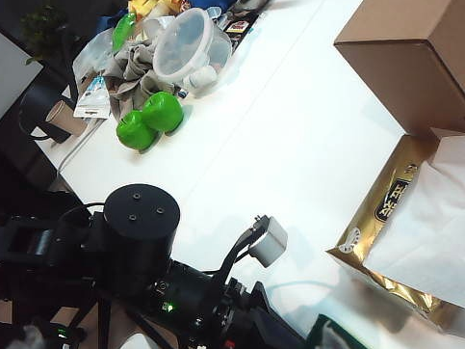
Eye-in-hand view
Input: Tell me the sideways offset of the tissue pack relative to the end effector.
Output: Right: 11.1 cm.
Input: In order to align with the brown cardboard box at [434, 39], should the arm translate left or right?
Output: Right.
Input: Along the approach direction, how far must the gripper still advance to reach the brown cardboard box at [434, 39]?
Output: 22.0 cm.
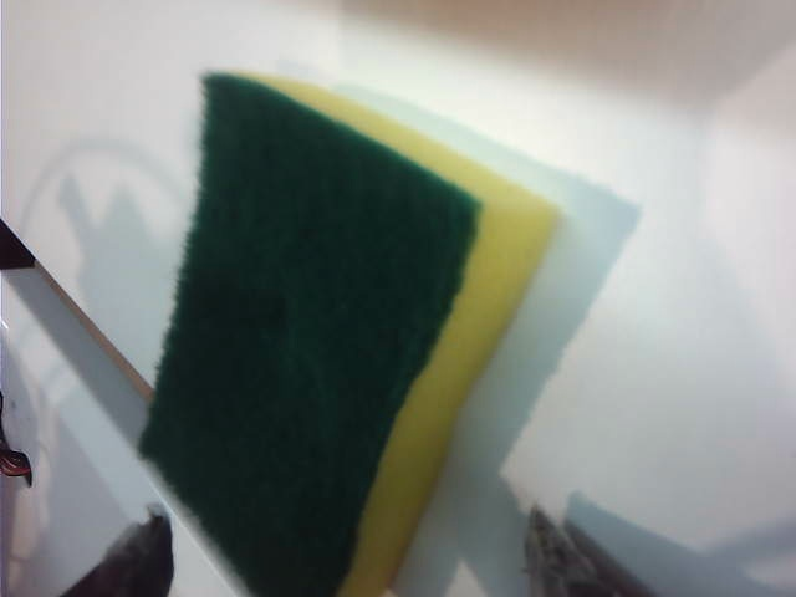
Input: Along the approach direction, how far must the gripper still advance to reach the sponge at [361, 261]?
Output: 2.0 cm.
